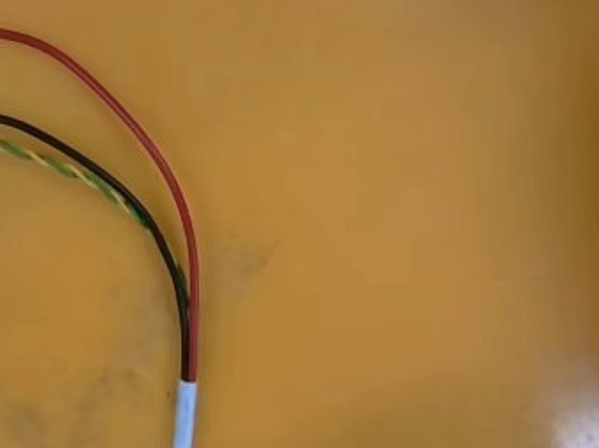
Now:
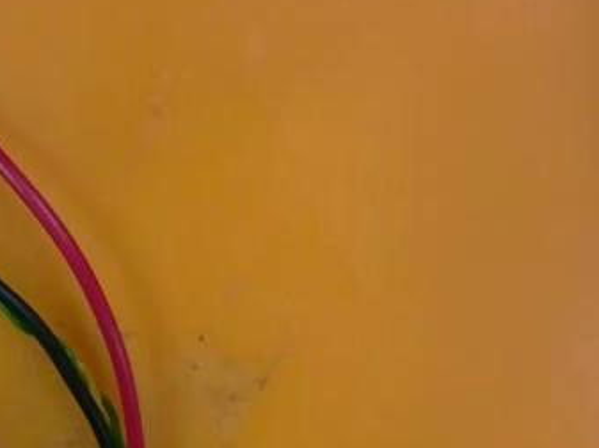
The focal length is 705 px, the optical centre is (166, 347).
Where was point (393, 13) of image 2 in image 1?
[340, 74]
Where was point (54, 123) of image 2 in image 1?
[168, 117]
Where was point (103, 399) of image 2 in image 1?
[179, 266]
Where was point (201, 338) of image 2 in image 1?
[233, 235]
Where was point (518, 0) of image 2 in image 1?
[400, 73]
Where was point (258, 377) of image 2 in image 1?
[261, 259]
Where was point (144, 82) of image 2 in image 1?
[215, 100]
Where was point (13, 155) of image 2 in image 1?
[145, 132]
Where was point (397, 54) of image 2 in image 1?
[341, 94]
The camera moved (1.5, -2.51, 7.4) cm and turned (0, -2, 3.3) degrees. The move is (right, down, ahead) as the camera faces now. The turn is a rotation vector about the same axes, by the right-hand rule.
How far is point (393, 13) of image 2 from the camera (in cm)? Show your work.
In image 1: (340, 74)
Lens distortion: small
Corrected for the turn = (340, 74) rotated by (0, 2, -3.3) degrees = (350, 61)
Parallax in y = 61 - 13 = 48 px
Pixels from centre = 61 - 347 = -286 px
Depth = (focal length · move down - pixels from centre · move ahead) / parallax = (705 · (-2.51) - (-286) · 7.4) / 48 = (-1769.55 - (-2116.4)) / 48 = 346.85 / 48 = 7.2 cm
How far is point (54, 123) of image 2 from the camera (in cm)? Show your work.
In image 1: (168, 117)
Lens distortion: small
Corrected for the turn = (168, 117) rotated by (0, 2, -3.3) degrees = (179, 116)
Parallax in x = 179 - 54 = 125 px
Pixels from centre = 179 - 166 = 13 px
Depth = (focal length · move right - pixels from centre · move ahead) / parallax = (705 · 1.5 - 13 · 7.4) / 125 = (1057.5 - 96.2) / 125 = 961.3 / 125 = 7.7 cm
